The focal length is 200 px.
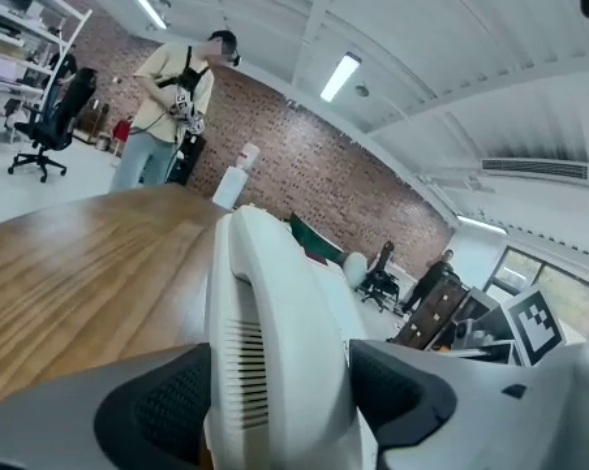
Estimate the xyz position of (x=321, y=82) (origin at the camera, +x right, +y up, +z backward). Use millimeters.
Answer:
(446, 2404, -2647)

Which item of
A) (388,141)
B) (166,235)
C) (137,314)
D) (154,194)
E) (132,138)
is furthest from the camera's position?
(388,141)

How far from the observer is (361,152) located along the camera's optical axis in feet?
10.950

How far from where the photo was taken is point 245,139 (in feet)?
9.925

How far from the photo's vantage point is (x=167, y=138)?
38.37 inches

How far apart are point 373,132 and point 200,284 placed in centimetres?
364.3

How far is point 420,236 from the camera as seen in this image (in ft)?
12.956

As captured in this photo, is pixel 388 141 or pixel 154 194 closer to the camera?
pixel 154 194

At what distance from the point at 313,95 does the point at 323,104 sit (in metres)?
0.237

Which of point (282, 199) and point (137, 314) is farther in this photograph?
point (282, 199)

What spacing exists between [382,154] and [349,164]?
69.6 cm

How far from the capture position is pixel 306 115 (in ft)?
10.010

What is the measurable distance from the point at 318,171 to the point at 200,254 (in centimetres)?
325.2

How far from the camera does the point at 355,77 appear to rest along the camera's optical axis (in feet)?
7.140

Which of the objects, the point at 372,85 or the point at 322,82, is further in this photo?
the point at 322,82

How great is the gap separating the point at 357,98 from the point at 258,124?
162.9 cm

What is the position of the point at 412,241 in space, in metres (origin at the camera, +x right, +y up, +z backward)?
(2.571, -0.133, -3.951)

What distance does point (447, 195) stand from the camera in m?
3.474

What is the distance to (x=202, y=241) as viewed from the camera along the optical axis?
393 mm

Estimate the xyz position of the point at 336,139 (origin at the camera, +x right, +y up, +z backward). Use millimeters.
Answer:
(751, 1665, -3224)

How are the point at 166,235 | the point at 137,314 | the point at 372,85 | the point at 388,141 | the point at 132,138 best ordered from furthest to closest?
1. the point at 388,141
2. the point at 372,85
3. the point at 132,138
4. the point at 166,235
5. the point at 137,314

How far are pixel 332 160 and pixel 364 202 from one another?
0.975 m

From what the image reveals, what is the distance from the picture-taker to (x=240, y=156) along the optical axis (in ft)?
9.007
